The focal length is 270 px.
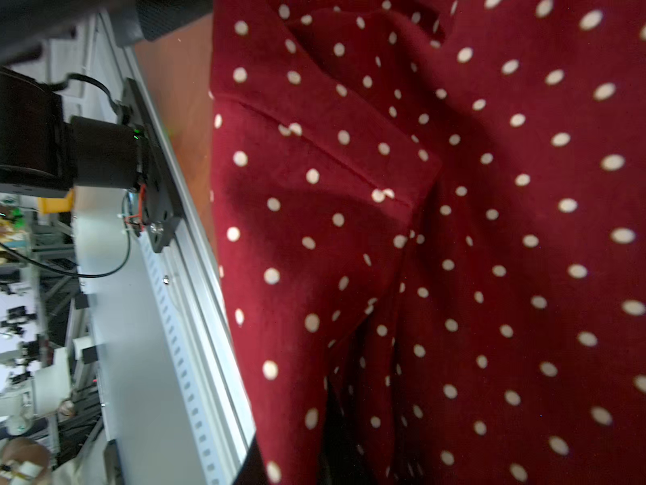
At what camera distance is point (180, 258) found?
0.246 metres

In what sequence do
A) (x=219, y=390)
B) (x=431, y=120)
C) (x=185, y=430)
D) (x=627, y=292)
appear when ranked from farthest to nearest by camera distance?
(x=185, y=430) > (x=219, y=390) > (x=431, y=120) > (x=627, y=292)

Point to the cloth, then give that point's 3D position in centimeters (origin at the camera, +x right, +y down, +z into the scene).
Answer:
(474, 251), at (4.8, 0.3, 8.9)

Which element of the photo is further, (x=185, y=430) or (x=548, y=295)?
(x=185, y=430)

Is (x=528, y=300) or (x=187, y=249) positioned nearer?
(x=528, y=300)

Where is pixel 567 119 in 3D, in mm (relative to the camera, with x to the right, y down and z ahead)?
(64, -30, 74)

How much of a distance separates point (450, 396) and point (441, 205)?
0.059m

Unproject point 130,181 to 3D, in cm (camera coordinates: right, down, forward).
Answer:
(-20.2, -6.0, 27.3)

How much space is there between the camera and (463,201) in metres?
0.090

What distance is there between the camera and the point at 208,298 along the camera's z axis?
0.218m

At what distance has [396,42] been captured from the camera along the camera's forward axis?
0.298 feet

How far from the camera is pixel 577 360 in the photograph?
78 millimetres

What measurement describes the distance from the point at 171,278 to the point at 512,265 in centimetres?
27.0

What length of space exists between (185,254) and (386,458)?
0.214m

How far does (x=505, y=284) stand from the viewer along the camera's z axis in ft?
0.285

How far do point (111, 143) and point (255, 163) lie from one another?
0.273 metres

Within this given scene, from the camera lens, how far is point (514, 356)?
0.086 meters

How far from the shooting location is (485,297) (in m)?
0.089
